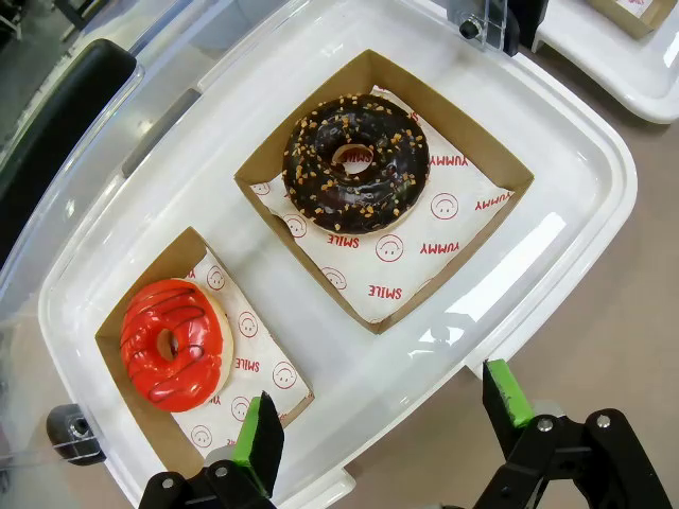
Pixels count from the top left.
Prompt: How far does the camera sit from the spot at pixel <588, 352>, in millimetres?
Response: Close to 210 millimetres.

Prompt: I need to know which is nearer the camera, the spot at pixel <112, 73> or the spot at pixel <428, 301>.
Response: The spot at pixel <112, 73>.

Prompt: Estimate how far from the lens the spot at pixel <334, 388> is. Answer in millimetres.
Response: Roughly 242 millimetres from the viewpoint.

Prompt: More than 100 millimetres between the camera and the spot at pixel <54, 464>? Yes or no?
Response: Yes.

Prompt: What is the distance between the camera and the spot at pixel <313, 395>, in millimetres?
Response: The camera is 244 millimetres from the spot at pixel <313, 395>.

